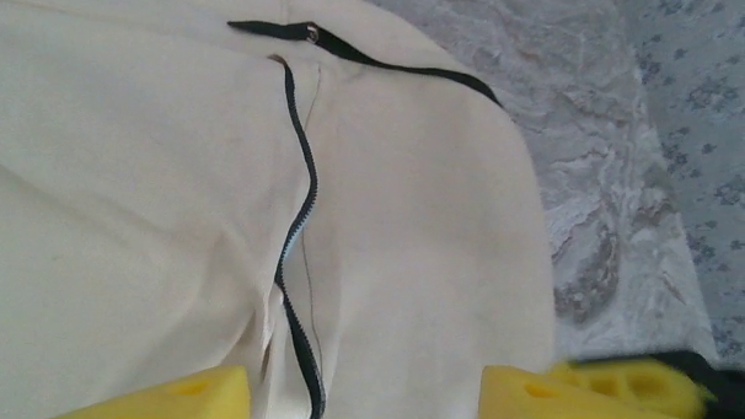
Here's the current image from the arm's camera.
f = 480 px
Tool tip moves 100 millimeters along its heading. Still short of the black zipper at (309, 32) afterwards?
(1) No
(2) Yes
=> 2
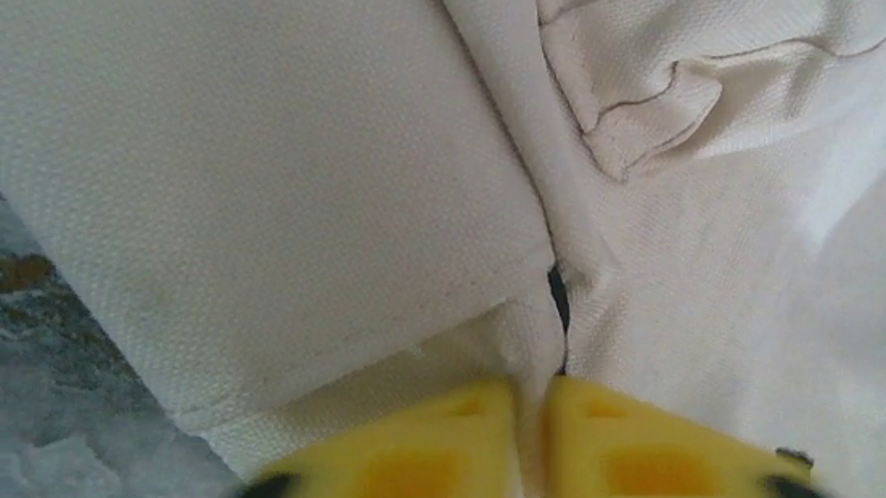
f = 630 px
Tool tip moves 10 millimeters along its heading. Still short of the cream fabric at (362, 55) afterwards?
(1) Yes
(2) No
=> 1
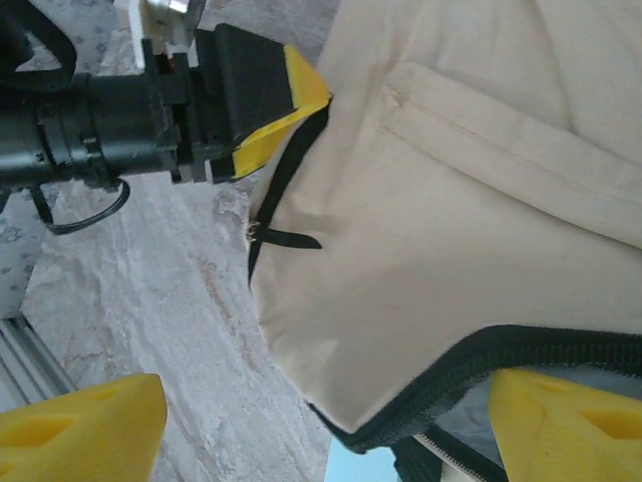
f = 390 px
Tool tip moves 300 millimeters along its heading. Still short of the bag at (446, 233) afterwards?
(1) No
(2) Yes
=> 1
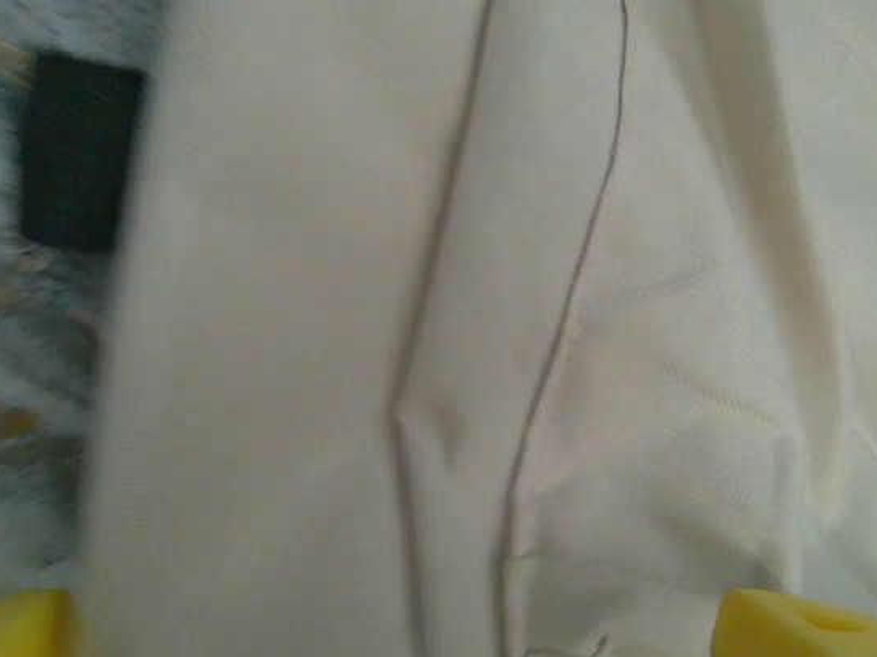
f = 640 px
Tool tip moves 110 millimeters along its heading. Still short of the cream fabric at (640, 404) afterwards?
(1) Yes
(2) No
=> 2
